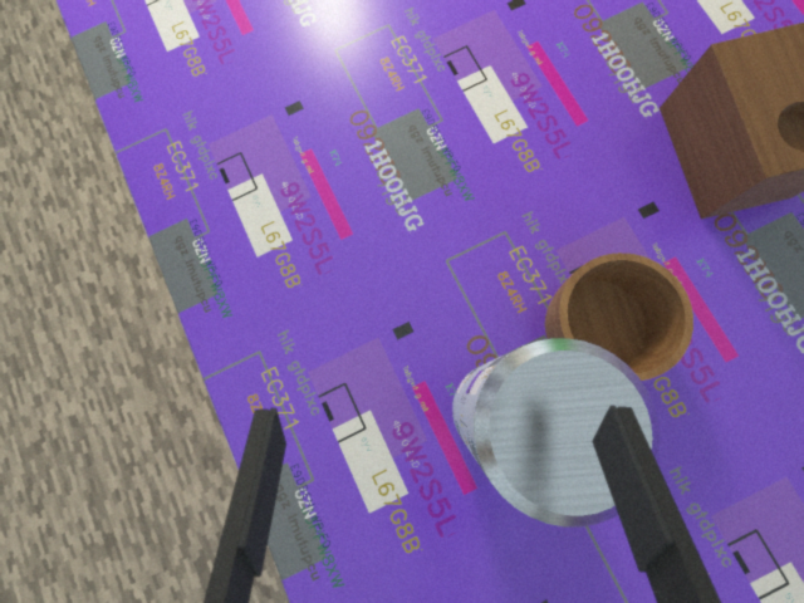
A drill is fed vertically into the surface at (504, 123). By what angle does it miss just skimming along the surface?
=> Roughly 90 deg
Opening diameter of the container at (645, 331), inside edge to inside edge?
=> Roughly 0.056 m
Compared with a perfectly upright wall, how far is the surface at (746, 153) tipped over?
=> Roughly 0 deg
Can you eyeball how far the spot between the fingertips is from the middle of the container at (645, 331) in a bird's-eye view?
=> Roughly 0.103 m
